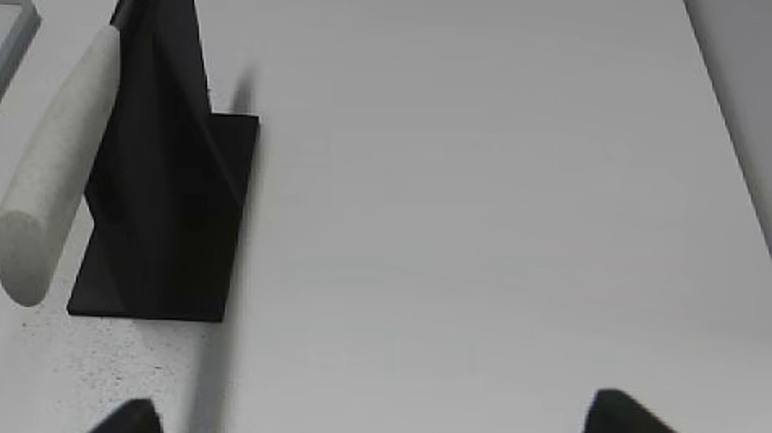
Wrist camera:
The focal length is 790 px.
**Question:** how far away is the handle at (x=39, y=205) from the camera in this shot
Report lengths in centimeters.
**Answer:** 25.7cm

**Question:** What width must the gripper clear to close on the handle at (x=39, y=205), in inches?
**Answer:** 0.9in

